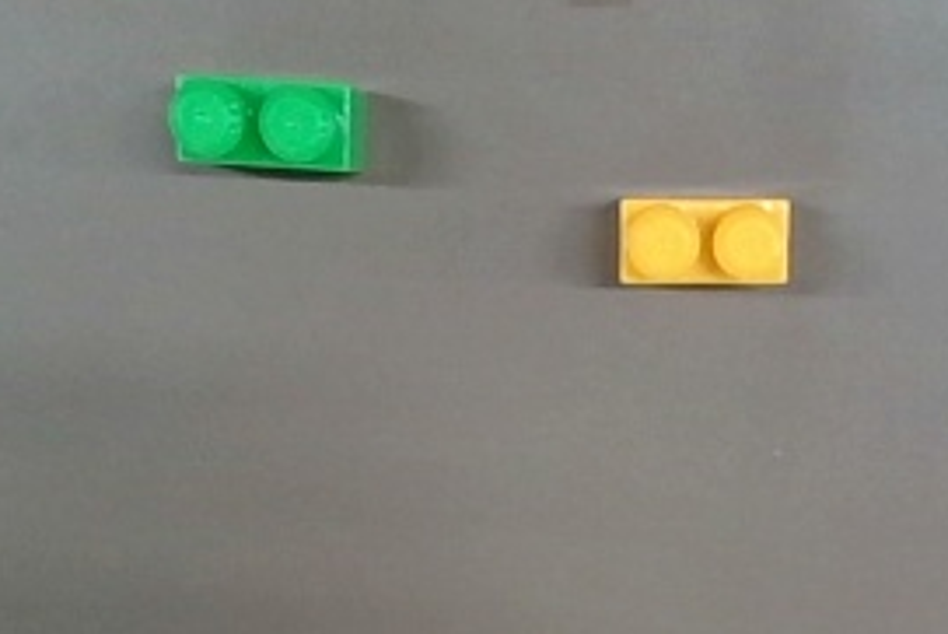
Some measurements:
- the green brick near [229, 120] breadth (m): 0.03
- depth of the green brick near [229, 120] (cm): 48
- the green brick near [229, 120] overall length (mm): 68
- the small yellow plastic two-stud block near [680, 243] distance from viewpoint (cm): 49
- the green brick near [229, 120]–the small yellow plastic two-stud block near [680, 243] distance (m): 0.17
